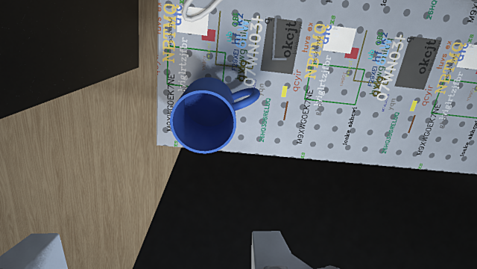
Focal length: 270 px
<question>From where this photo was taken, how far away is point (361, 146)?
a. 3876 millimetres b. 1870 millimetres c. 902 millimetres d. 435 millimetres</question>
<answer>d.</answer>
<question>For the fingers to point straight at the hex key, how much horizontal and vertical travel is needed?
a. right by 81 millimetres / up by 79 millimetres b. left by 81 millimetres / up by 79 millimetres c. left by 81 millimetres / down by 79 millimetres d. right by 81 millimetres / down by 79 millimetres</question>
<answer>a.</answer>
<question>Tell me how much farther the gripper must advance to line up with the mug.
a. 170 millimetres b. 50 millimetres c. 92 millimetres d. 315 millimetres</question>
<answer>d.</answer>
<question>From the TCP, which is closer: point (177, 255) or point (179, 119)?
a. point (177, 255) b. point (179, 119)</question>
<answer>b.</answer>
<question>Does the TCP fall short of the hex key after 500 millimetres along its heading?
a. Yes b. No</question>
<answer>b.</answer>
<question>Please say if point (361, 146) is on the left or right of the tool.
a. right b. left</question>
<answer>a.</answer>
